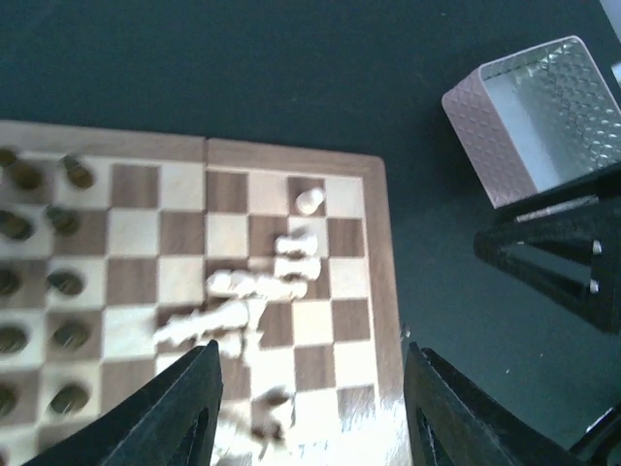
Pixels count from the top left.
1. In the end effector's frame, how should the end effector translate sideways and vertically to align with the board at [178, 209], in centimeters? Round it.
You'd move 9cm to the left and 2cm down.
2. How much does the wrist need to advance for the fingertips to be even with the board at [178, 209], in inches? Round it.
Around 6in forward.
